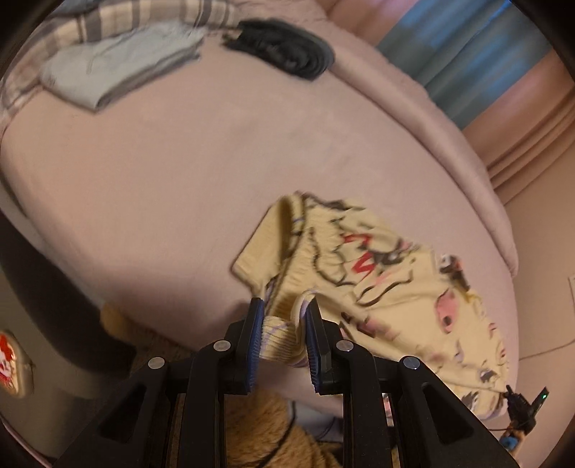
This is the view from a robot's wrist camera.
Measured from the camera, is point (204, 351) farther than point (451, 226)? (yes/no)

No

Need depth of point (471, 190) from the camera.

551 mm

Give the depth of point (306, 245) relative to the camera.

146 mm

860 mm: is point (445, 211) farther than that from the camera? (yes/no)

No

